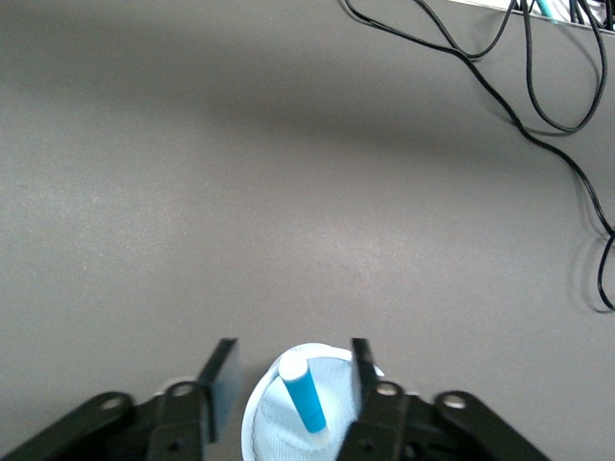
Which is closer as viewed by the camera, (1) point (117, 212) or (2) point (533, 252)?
(1) point (117, 212)

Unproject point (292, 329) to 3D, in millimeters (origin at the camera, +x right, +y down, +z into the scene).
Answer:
(-14, 81, 306)

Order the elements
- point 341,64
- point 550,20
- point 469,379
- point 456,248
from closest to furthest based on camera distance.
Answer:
point 469,379
point 456,248
point 341,64
point 550,20

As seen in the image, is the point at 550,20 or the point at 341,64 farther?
the point at 550,20

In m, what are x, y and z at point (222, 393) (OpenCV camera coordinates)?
(-0.033, 0.060, 0.138)

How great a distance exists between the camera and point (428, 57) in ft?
1.26

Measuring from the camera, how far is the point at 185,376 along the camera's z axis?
11.37 inches

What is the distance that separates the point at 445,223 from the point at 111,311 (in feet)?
0.97

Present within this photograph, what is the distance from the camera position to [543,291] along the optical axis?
0.34m

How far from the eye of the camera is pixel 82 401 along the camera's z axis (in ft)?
0.91

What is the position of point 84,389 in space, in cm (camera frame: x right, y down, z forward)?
(-17.1, 12.0, 27.9)

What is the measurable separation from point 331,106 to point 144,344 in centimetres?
26.7

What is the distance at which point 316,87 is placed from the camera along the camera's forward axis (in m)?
0.36

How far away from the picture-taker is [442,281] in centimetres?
32.9

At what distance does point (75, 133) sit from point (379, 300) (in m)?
0.30

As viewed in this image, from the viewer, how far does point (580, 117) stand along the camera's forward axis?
38.6cm

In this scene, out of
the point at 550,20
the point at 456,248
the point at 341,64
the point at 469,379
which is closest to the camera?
the point at 469,379

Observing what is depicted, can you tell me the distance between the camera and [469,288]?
0.33 m

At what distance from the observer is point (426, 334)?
0.32 meters

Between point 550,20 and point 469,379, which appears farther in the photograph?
point 550,20

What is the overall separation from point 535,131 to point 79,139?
437 millimetres

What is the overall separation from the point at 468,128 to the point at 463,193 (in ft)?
0.23

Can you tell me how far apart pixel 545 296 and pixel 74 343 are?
0.40m
